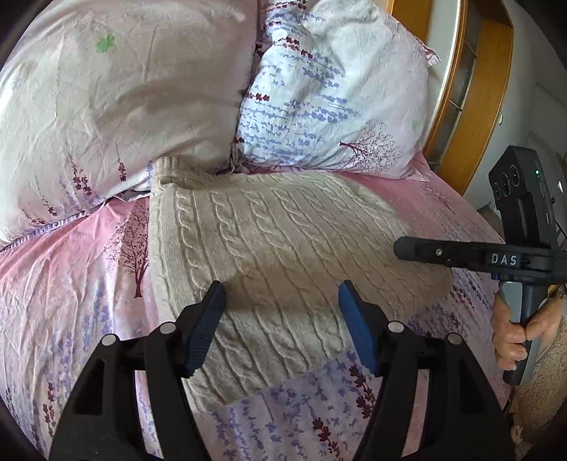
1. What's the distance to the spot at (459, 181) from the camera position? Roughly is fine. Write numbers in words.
One hundred twenty-one centimetres.
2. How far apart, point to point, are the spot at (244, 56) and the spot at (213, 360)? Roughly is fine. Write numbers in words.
Thirty-two centimetres.
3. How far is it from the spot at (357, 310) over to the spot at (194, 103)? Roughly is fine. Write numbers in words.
Twenty-six centimetres.
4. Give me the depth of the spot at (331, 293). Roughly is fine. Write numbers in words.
Thirteen centimetres.
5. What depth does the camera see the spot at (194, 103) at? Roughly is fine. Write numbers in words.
Twenty-one centimetres.
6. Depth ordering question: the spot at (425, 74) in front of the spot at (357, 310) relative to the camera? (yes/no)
No.
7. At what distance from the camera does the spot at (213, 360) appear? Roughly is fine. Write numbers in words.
Ten centimetres.
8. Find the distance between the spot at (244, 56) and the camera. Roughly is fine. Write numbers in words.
Twenty-one centimetres.
